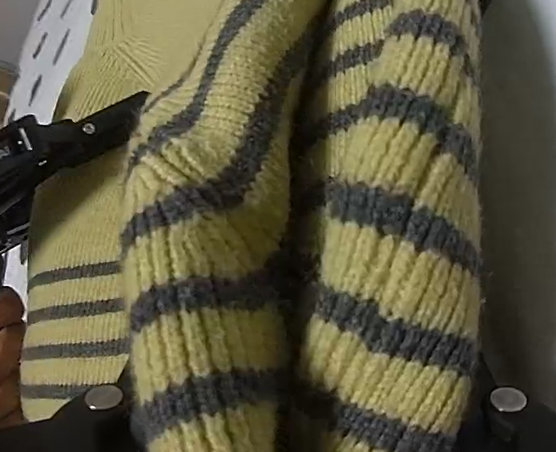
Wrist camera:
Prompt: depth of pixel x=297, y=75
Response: Measured from the camera, pixel x=297, y=75 is 11 cm away.

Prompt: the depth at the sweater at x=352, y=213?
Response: Measured from the camera, the sweater at x=352, y=213 is 8 cm away.

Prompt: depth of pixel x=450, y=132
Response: Measured from the camera, pixel x=450, y=132 is 8 cm away.

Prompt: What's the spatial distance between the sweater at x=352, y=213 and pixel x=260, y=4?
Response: The distance from the sweater at x=352, y=213 to pixel x=260, y=4 is 6 cm.

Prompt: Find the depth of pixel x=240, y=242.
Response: Pixel x=240, y=242 is at a depth of 8 cm.

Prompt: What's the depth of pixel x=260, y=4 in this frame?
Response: The camera is separated from pixel x=260, y=4 by 11 cm.

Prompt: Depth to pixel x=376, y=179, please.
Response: The camera is separated from pixel x=376, y=179 by 8 cm.

